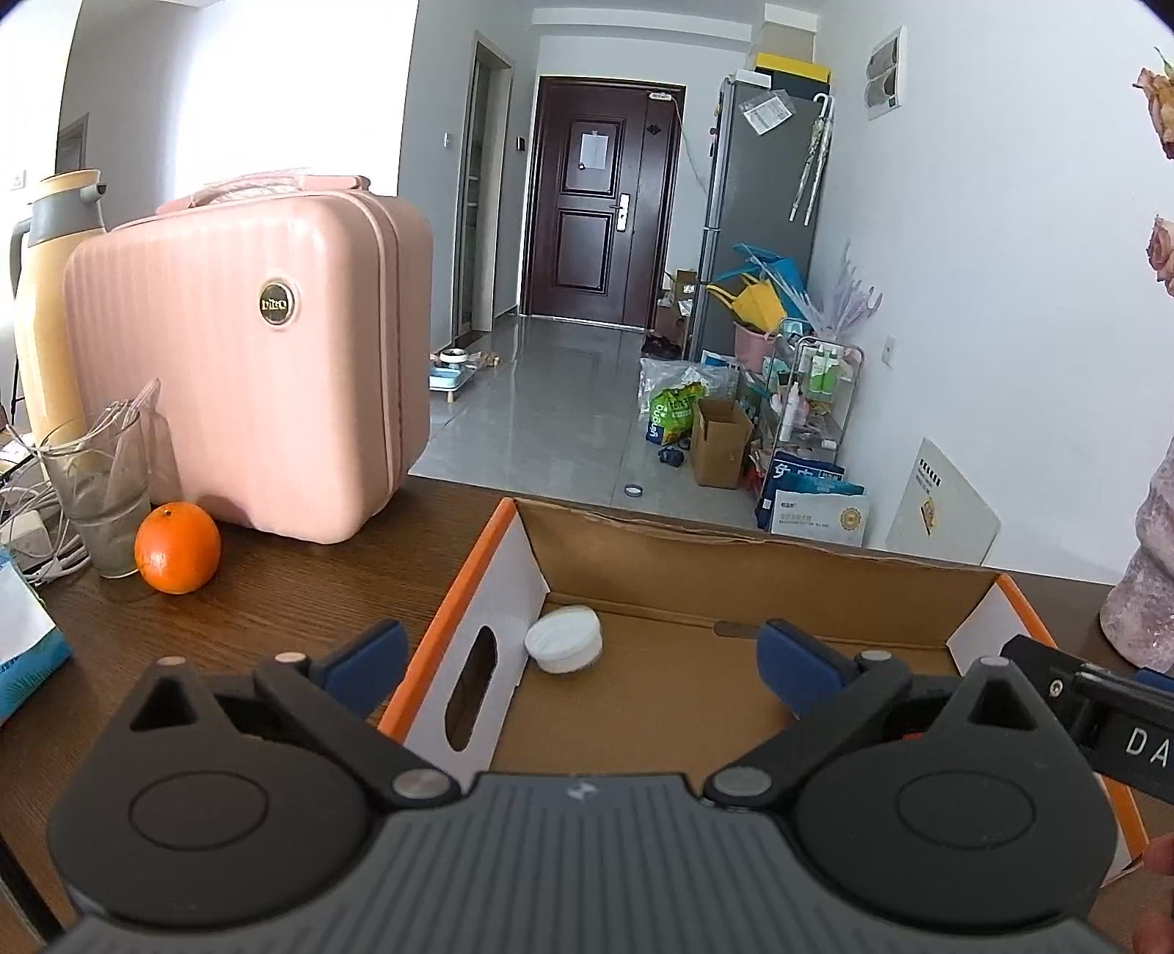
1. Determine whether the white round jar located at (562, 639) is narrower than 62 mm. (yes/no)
yes
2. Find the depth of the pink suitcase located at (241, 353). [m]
0.281
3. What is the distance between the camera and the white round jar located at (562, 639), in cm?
28.2
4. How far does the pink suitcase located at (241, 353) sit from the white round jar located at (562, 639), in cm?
25.5
